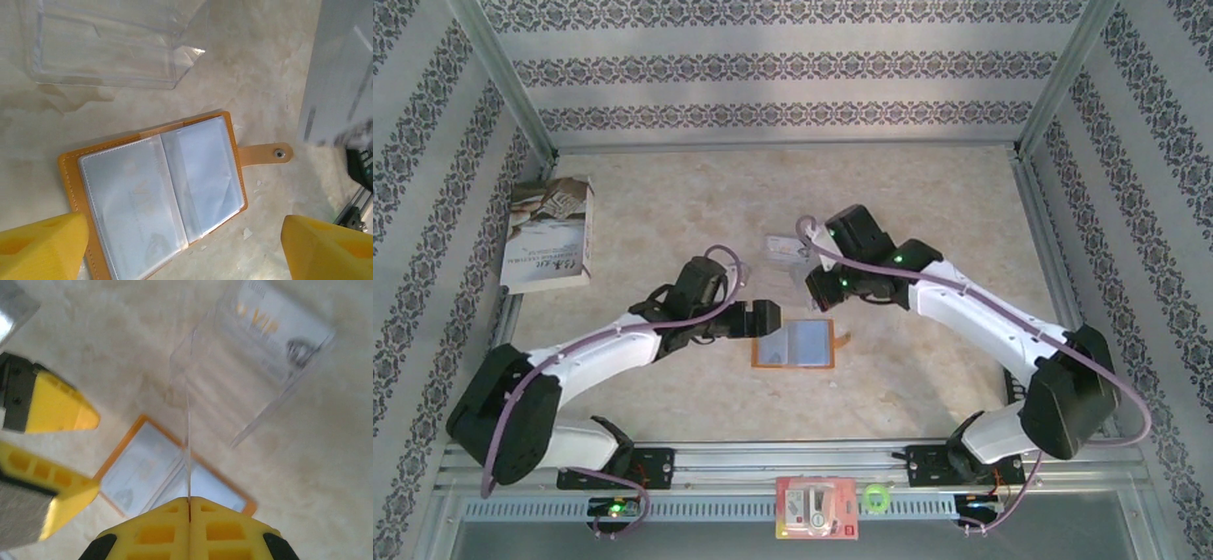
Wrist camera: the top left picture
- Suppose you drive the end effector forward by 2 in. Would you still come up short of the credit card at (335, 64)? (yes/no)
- No.
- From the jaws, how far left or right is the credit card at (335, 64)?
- Right: 6.4 cm.
